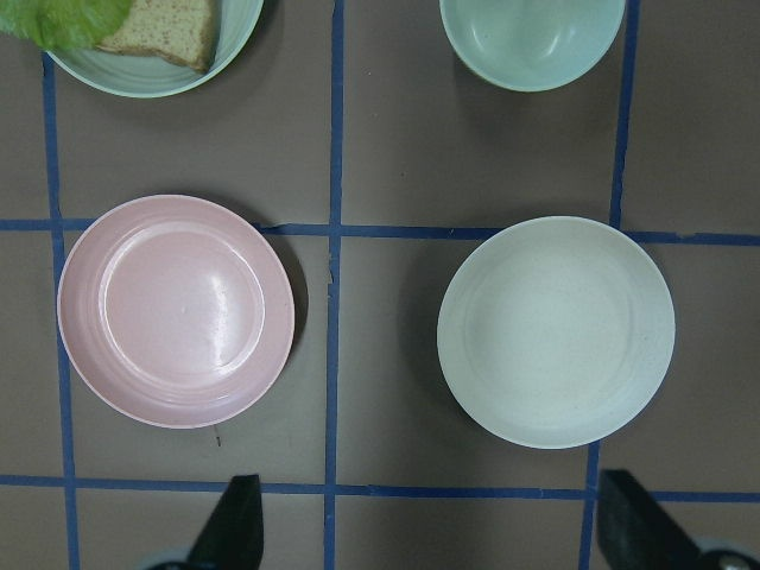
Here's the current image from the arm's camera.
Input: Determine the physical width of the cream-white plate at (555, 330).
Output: 0.201 m or so.
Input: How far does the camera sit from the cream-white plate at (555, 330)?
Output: 0.489 m, roughly.
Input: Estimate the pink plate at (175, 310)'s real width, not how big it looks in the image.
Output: Close to 0.207 m.
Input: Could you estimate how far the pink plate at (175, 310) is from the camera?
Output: That's 0.493 m.
